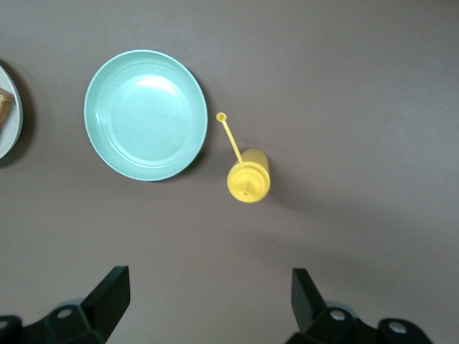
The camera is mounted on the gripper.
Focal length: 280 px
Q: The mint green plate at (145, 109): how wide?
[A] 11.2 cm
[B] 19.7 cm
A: [B]
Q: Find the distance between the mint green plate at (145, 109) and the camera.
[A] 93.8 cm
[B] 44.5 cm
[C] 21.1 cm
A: [B]
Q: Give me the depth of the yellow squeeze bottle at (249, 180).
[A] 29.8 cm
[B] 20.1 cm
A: [A]
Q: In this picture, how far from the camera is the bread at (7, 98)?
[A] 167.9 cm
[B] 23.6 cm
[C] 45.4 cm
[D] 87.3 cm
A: [C]
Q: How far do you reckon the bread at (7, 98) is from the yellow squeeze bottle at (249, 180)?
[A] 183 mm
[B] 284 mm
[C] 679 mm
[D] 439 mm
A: [D]
